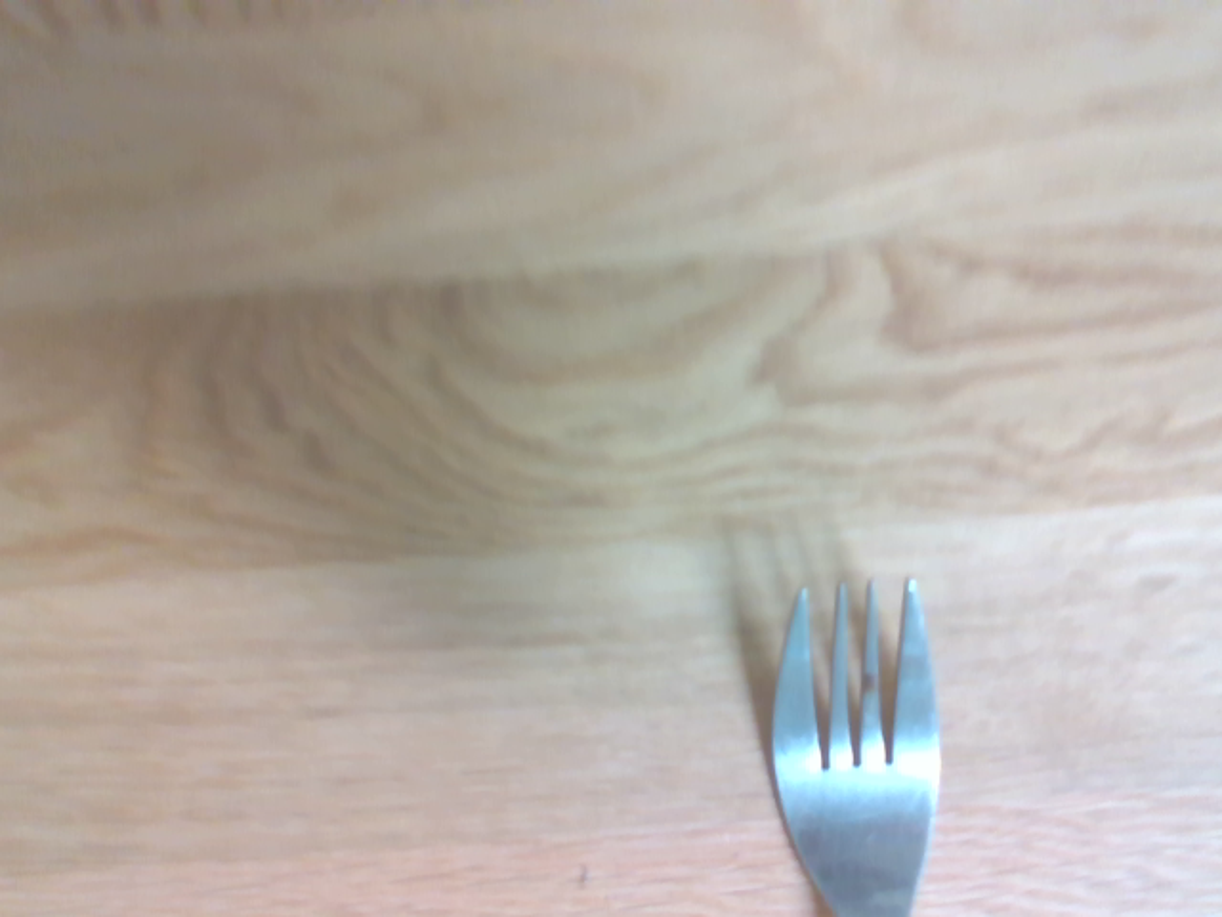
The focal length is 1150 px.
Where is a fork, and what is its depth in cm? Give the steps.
Pixel: (860, 803)
Edges: (774, 748), (938, 748)
Span in pixels = 938 - 774 = 164 px
Real span ≈ 2.8 cm
Distance from the camera = focal length · real span / span in pixels = 1150 · 2.8 / 164 = 19.6 cm
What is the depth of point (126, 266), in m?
0.205
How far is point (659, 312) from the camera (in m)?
0.204
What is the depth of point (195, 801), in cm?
20.2
